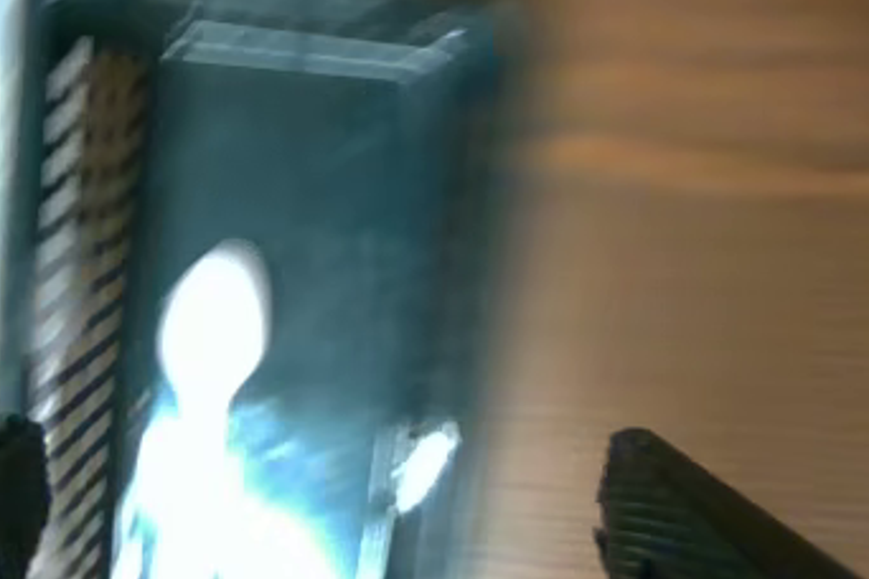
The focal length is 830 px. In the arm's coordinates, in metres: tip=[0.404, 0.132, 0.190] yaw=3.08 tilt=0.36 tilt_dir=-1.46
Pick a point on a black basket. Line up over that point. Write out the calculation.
Black basket: pixel (118, 265)
Spot straight below the gripper: (355, 241)
Error right in the picture ≈ -0.082 m
Error up in the picture ≈ -0.009 m
Picture right, in the arm's axes = (cos(yaw), sin(yaw)) = (cos(3.08), sin(3.08)) = (-0.998, 0.062)
Picture up, in the arm's axes = (-sin(yaw), cos(yaw)) = (-0.062, -0.998)
Move = error right × picture right + error up × picture up = -0.082 × (-0.998, 0.062) + (-0.009) × (-0.062, -0.998) = (0.082, 0.004) m
New position = tip + move = (0.404, 0.132) + (0.082, 0.004) = (0.486, 0.136) m
Distance to move = √(0.082² + 0.004²) = 0.082 m
Lined up before moving (within 0.02 m)? 0.082 ≥ 0.02, so no
